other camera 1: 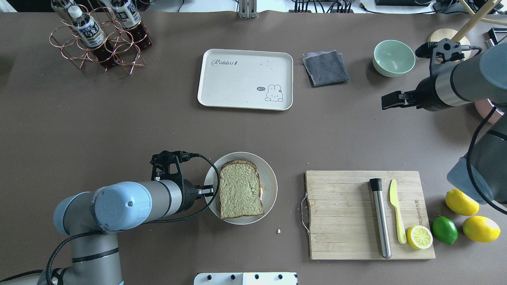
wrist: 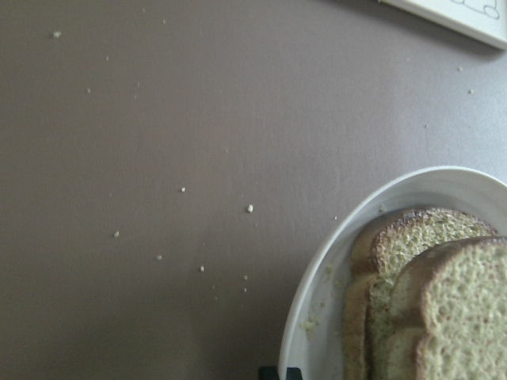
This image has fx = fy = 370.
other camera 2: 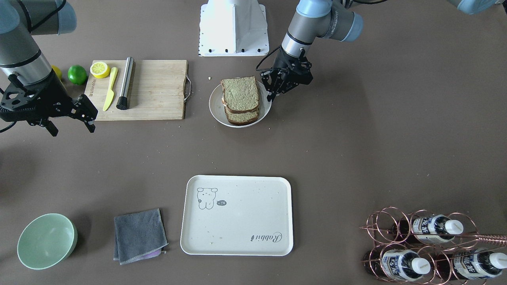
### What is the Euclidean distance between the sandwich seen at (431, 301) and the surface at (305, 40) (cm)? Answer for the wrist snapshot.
19.1 centimeters.

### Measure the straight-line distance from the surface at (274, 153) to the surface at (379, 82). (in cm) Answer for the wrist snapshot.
10.5 centimeters.

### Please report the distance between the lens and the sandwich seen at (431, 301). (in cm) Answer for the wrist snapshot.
14.3 centimeters.

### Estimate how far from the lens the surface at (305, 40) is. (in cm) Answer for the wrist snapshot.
25.8 centimeters.

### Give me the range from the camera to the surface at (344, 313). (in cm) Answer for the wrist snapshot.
17.1 centimeters.

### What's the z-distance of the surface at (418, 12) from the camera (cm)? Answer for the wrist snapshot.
28.9 centimeters.

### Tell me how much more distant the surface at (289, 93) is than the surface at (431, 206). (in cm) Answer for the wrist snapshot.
4.9 centimeters.

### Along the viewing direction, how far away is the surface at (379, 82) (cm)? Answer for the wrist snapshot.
27.0 centimeters.

